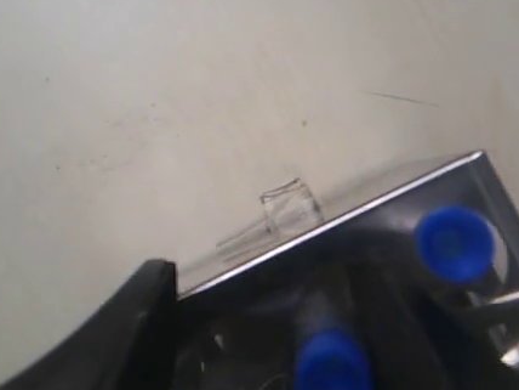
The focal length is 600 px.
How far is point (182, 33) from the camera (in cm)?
22.5
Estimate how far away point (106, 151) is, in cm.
22.1
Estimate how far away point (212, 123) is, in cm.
22.1
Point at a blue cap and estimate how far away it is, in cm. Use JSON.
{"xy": [331, 385], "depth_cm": 8.9}
